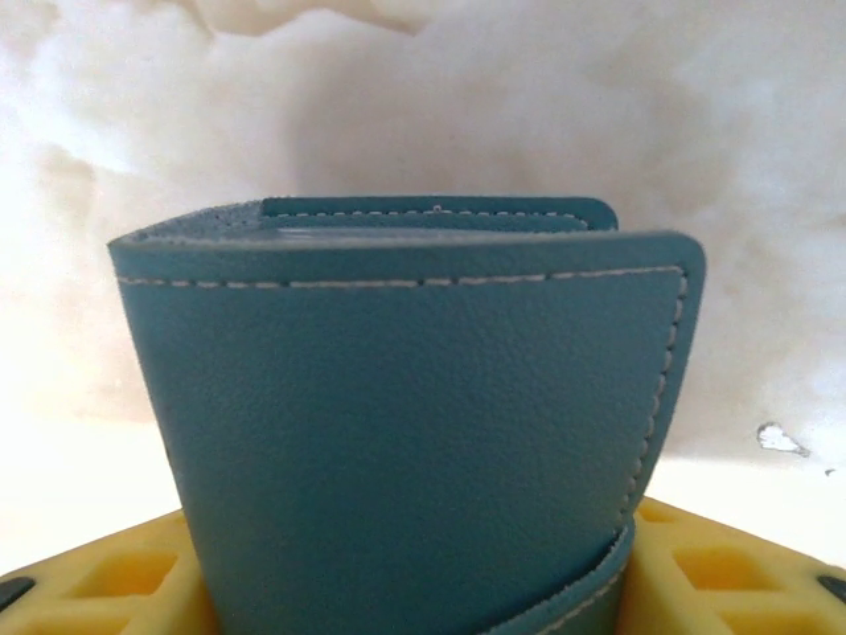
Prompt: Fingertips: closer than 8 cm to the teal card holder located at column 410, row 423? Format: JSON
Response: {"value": true}

